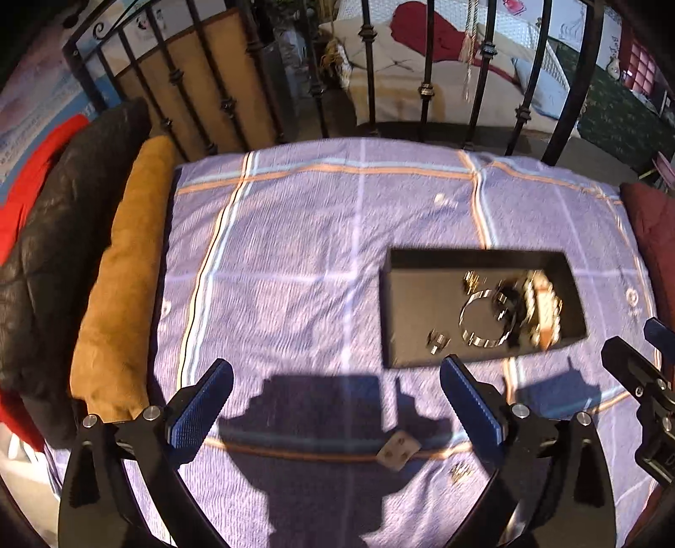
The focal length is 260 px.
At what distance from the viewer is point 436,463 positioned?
158mm

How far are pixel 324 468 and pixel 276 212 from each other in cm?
26.4

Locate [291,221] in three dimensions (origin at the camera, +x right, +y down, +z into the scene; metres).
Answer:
(-0.051, -0.069, 0.277)

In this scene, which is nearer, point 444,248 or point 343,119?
point 444,248

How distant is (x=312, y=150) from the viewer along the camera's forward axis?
1.057ft

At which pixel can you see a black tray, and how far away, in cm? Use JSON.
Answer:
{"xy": [416, 333], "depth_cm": 21.3}

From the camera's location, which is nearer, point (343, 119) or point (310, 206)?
point (310, 206)

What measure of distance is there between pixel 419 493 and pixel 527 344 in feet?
0.548

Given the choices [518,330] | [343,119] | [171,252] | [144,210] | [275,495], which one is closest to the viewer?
[275,495]

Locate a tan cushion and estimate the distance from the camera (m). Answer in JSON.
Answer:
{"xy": [122, 274], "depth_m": 0.194}

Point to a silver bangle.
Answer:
[485,323]

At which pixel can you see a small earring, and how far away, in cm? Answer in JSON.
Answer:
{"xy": [461, 472], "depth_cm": 15.1}

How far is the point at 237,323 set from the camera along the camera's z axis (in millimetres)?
228

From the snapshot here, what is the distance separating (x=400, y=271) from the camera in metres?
0.239

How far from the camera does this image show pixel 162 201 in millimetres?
280

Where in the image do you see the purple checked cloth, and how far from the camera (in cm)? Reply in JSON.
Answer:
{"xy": [295, 253], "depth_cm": 25.8}

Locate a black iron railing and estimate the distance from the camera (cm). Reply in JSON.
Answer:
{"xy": [371, 84], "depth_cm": 40.4}

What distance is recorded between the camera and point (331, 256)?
251 millimetres

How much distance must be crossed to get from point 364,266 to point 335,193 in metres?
0.105

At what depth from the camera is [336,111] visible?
1.247m

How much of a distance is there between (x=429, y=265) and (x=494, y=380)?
0.402ft

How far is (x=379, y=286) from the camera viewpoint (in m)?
0.232

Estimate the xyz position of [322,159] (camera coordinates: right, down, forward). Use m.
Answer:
(-0.019, -0.164, 0.313)
